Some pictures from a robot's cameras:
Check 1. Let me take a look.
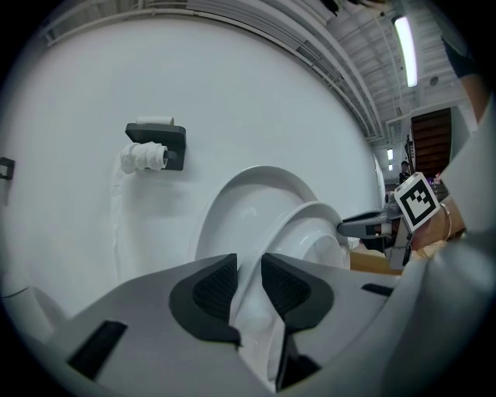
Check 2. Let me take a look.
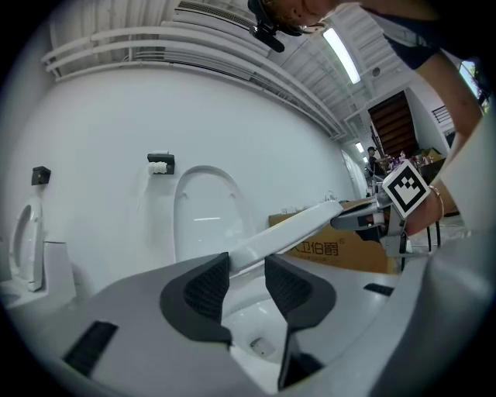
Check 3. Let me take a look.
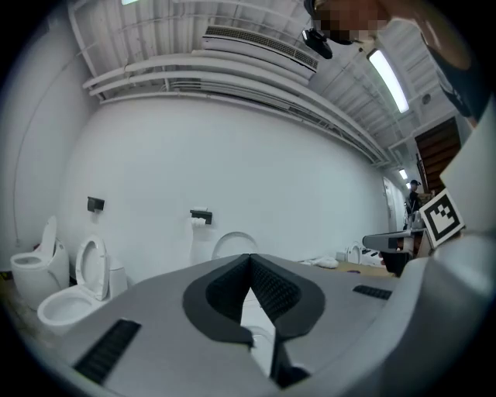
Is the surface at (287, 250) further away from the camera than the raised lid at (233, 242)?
yes
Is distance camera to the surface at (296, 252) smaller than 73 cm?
no
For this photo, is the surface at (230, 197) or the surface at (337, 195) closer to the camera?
the surface at (230, 197)
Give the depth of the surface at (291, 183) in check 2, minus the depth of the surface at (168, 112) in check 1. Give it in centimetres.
102.5 cm
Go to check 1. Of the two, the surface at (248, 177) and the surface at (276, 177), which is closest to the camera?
the surface at (248, 177)
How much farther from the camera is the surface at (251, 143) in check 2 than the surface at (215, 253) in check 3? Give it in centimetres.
50.0 cm
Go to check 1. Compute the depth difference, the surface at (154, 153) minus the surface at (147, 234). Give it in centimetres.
-5.5 cm
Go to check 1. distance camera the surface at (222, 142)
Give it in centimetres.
38.9 cm
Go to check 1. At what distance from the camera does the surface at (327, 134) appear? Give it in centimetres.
79.6 cm
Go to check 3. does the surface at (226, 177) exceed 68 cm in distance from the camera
yes
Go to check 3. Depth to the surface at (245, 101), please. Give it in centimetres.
118.1 cm
